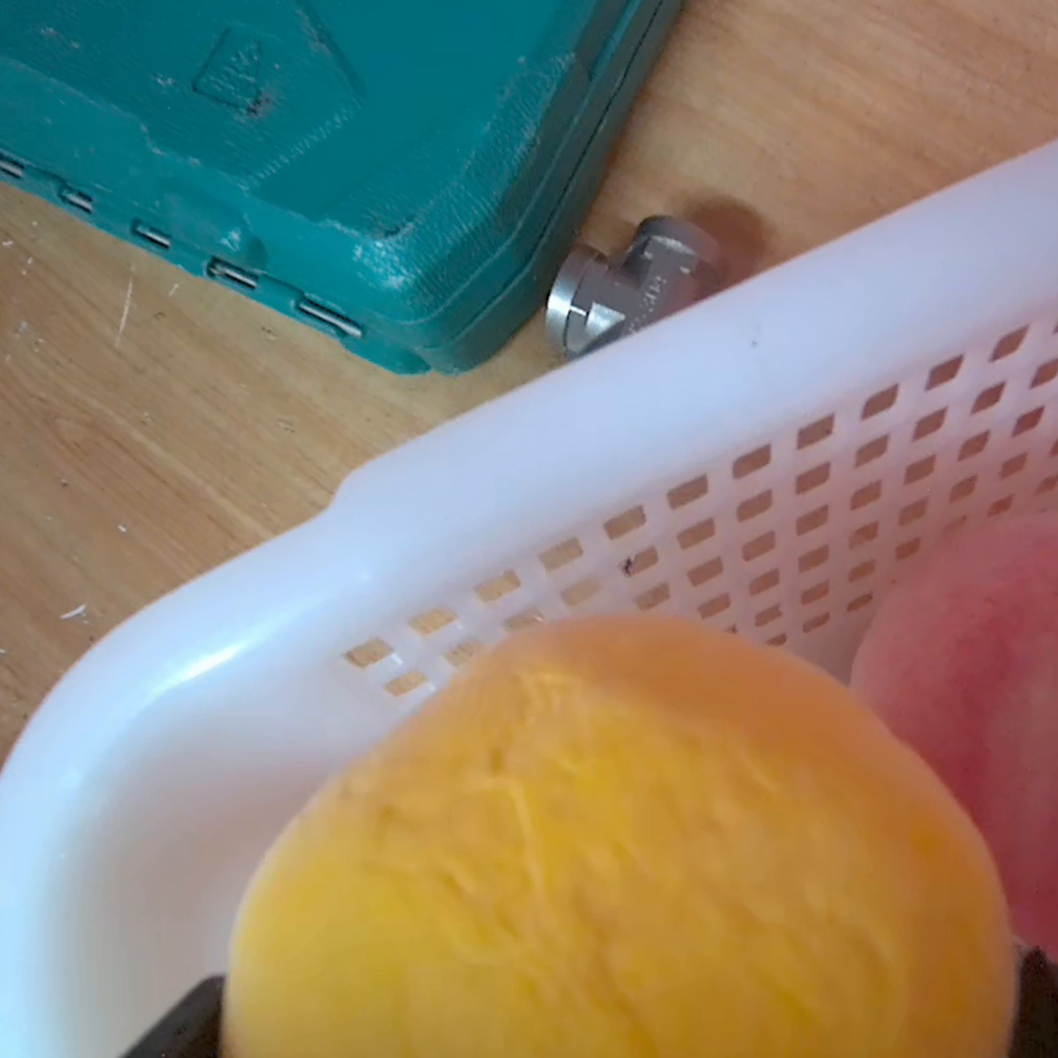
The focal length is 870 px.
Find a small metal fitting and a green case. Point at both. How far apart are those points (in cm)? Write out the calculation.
Small metal fitting: at (628, 288), depth ~ 21.9 cm
Green case: at (222, 5), depth ~ 20.1 cm
Difference in the image plane ~ 10.9 cm
Depth difference = 21.9 - 20.1 = 1.8 cm
Straight-line distance = sqrt(difference in the image plane**2 + depth difference**2) = sqrt(10.9**2 + 1.8**2) = 11.0 cm
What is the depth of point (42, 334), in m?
0.25
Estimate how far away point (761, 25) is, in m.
0.25
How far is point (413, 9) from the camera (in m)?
0.20
